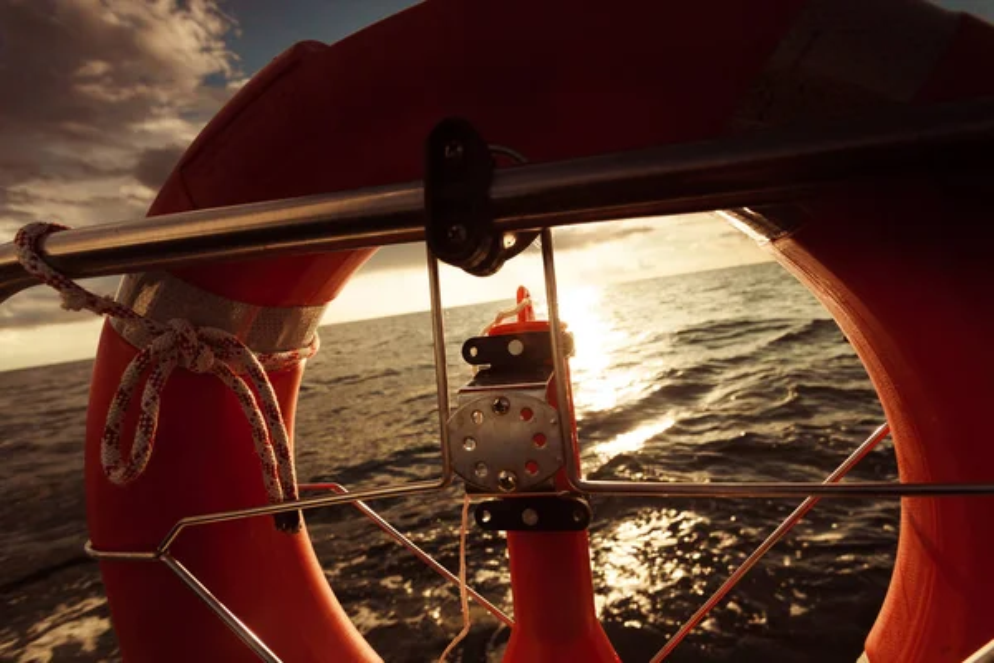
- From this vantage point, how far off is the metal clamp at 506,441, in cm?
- Estimated at 34.4 centimeters.
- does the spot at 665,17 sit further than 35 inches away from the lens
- No
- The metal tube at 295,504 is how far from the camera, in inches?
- 14.5 inches from the camera.
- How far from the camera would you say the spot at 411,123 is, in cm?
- Its depth is about 42.9 centimeters.
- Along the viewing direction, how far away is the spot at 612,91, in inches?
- Approximately 15.6 inches.
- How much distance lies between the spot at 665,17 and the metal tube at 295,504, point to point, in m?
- ~0.357 meters
